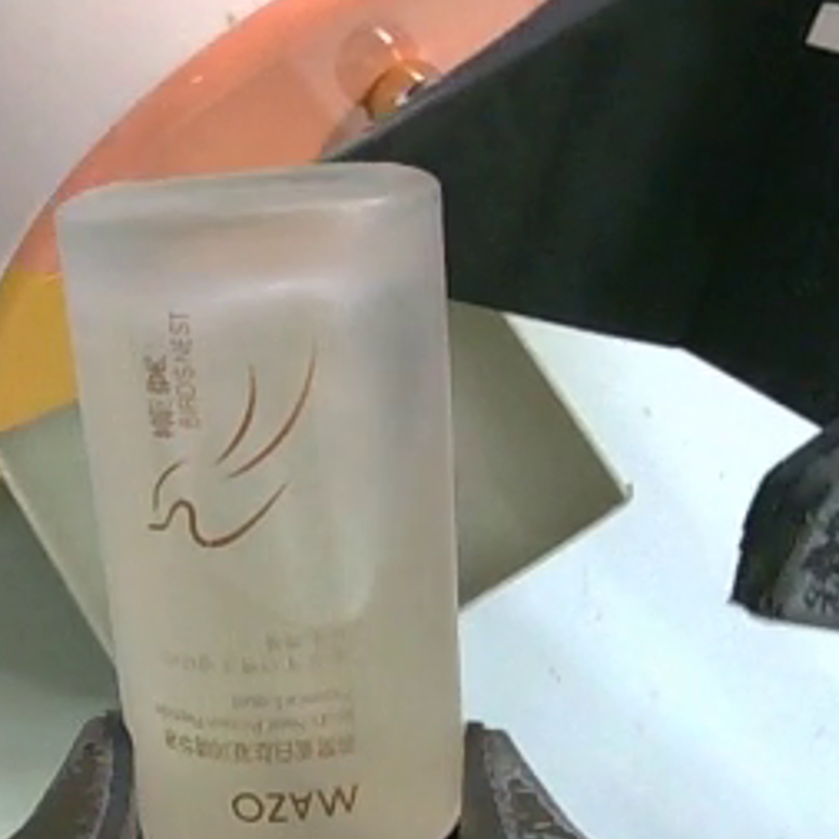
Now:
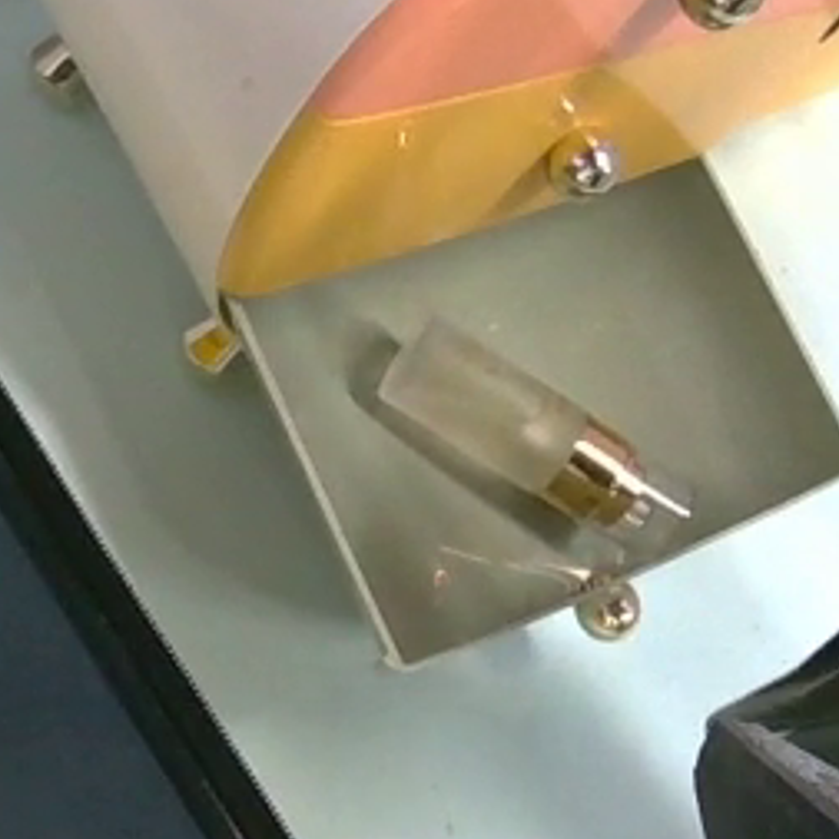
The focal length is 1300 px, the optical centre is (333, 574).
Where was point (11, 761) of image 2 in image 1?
out of view
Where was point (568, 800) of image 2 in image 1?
out of view
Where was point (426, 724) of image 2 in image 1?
hidden
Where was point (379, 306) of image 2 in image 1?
hidden
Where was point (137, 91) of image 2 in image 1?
out of view
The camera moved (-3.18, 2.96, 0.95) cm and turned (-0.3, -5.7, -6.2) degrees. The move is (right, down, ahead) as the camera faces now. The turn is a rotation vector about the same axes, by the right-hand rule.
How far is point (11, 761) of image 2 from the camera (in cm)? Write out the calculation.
Same point in image 1: out of view, so can't triangulate
Estimated depth ~ 34.7 cm
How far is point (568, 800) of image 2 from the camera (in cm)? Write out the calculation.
Same point in image 1: out of view, so can't triangulate
Estimated depth ~ 47.9 cm
